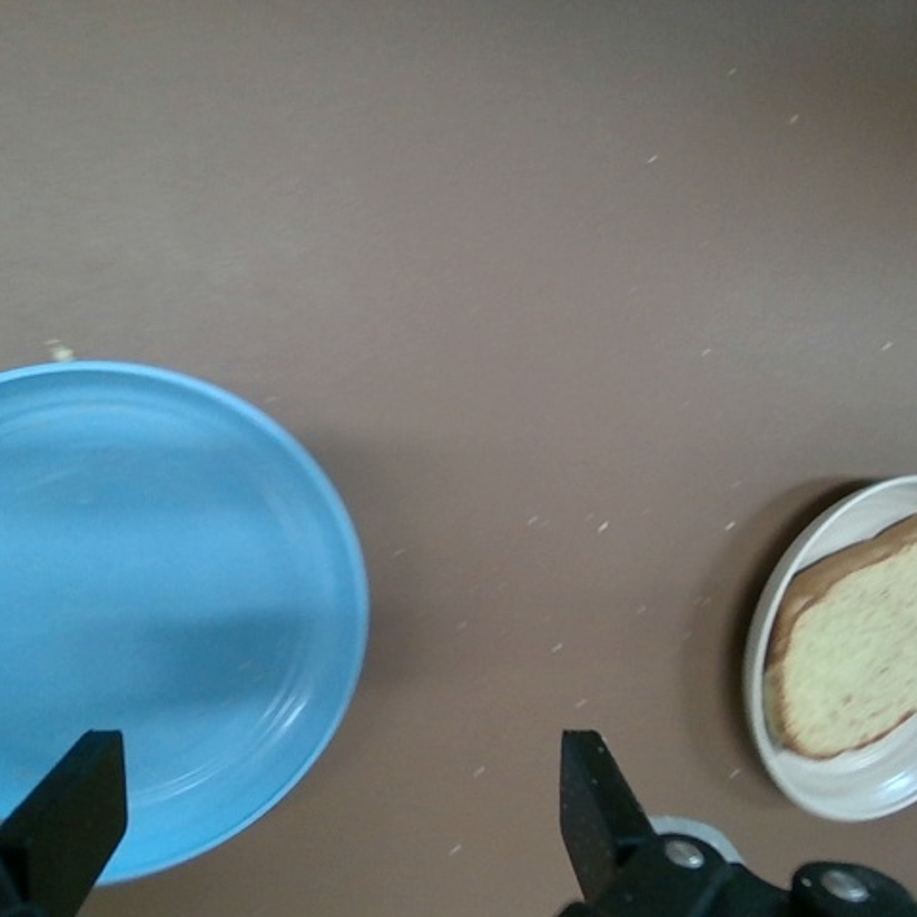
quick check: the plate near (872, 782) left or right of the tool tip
right

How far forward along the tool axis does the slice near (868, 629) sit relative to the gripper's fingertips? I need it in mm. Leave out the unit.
232

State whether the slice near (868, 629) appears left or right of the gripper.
right

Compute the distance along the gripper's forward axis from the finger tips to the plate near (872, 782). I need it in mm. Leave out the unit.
250

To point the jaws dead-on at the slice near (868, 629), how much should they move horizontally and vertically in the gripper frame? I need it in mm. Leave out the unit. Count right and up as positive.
[268, -47]

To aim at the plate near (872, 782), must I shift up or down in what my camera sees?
down

